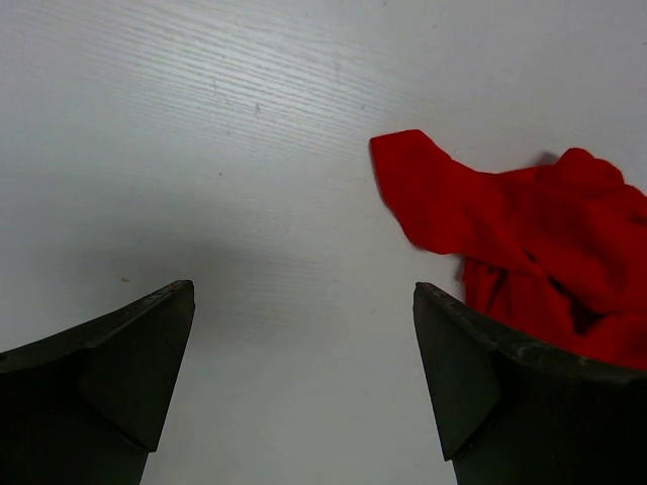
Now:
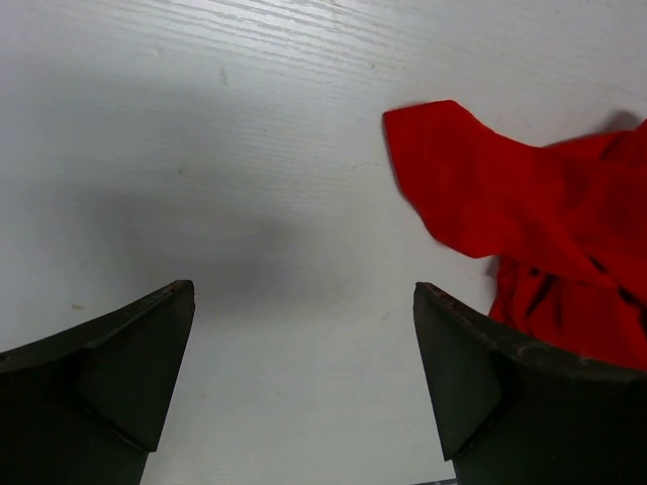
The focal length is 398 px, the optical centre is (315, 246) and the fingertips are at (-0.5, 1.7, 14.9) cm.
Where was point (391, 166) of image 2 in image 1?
[376, 180]
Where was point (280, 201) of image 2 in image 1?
[289, 206]
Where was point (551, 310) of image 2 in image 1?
[503, 300]
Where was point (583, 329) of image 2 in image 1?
[528, 313]
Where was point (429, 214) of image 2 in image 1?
[405, 220]
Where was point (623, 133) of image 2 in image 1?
[546, 166]
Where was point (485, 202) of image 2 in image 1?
[447, 207]
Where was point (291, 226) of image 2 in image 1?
[296, 226]
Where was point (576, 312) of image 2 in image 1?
[522, 299]
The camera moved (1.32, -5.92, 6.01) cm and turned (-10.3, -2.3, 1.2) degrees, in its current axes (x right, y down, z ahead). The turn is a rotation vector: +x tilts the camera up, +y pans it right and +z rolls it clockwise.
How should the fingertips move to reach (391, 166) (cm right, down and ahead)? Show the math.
Same point in image 1: (376, 180)
Lens distortion: small
With the camera's turn undone = (376, 180) rotated by (10.3, 2.3, -1.2) degrees = (394, 101)
Shift in y = 101 − 166 = -65 px
Pixels from centre = 101 − 246 = -145 px
Depth = (focal length × move down − pixels from centre × move ahead) ÷ shift = (398 × (-5.92) − (-145) × 6.01) ÷ (-65) = (-2356.16 − (-871.45)) ÷ (-65) = -1484.71 ÷ (-65) = 22.8 cm
Right of the camera = (x − centre x) × depth ÷ focal length = (391 − 315) × 22.8 ÷ 398 = 4.4 cm
Down from the camera = (y − centre y) × depth ÷ focal length = (166 − 246) × 22.8 ÷ 398 = -4.6 cm
Offset = (right, down, depth) − fingertips = (4.4, -4.6, 22.8) − (-0.5, 1.7, 14.9) = (4.9, -6.3, 7.9) cm
Would the fingertips close on that exact spot? no
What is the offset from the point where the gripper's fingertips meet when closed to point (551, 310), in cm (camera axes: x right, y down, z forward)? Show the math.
Same point in image 1: (503, 300)
Lens distortion: small
With the camera's turn undone = (503, 300) rotated by (10.3, 2.3, -1.2) degrees = (522, 224)
Shift in y = 224 − 310 = -86 px
Pixels from centre = 224 − 246 = -22 px
Depth = (focal length × move down − pixels from centre × move ahead) ÷ shift = (398 × (-5.92) − (-22) × 6.01) ÷ (-86) = (-2356.16 − (-132.22)) ÷ (-86) = -2223.94 ÷ (-86) = 25.9 cm
Right of the camera = (x − centre x) × depth ÷ focal length = (551 − 315) × 25.9 ÷ 398 = 15.4 cm
Down from the camera = (y − centre y) × depth ÷ focal length = (310 − 246) × 25.9 ÷ 398 = 4.2 cm
Offset = (right, down, depth) − fingertips = (15.4, 4.2, 25.9) − (-0.5, 1.7, 14.9) = (15.9, 2.5, 11.0) cm
Would the fingertips close on that exact spot? no
